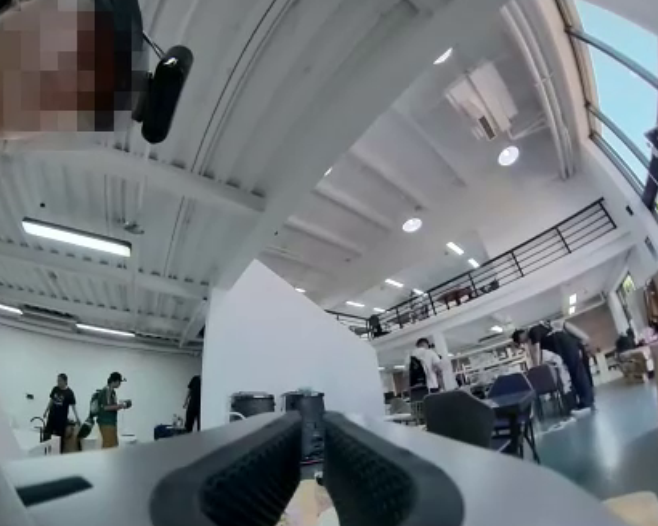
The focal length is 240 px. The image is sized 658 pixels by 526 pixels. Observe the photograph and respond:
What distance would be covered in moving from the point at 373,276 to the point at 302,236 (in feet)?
9.078

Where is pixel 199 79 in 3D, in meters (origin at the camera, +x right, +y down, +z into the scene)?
(-0.804, -1.225, 1.274)

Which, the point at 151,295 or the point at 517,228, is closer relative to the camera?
the point at 151,295

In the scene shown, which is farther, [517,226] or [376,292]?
[376,292]

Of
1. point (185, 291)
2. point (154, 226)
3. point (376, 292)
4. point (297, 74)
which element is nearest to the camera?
point (297, 74)

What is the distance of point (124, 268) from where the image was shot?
2724 millimetres

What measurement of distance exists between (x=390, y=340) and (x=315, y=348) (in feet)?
12.769

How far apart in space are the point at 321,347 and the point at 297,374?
3.262 feet

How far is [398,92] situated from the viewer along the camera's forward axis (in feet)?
4.398

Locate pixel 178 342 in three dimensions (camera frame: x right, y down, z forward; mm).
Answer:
(-3346, 1728, 4627)

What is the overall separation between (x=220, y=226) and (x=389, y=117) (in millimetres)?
4217

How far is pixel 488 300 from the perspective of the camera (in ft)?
19.399

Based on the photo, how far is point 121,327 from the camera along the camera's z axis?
12.839 feet

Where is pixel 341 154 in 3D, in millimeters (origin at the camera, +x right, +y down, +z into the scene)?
(92, -776, 1688)

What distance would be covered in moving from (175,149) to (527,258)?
291.21 inches

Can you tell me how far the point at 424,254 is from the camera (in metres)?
7.278

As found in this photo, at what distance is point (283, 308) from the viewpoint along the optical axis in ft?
14.374

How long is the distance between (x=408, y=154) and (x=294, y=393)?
220.90 inches

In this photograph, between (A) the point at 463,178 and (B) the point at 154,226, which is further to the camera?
(A) the point at 463,178

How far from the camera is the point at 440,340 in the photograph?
6699mm

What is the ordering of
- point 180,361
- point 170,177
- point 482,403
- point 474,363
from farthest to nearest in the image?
point 474,363 > point 180,361 > point 170,177 > point 482,403

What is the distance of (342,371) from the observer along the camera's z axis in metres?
4.972

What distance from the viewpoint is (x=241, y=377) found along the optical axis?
2.992 m
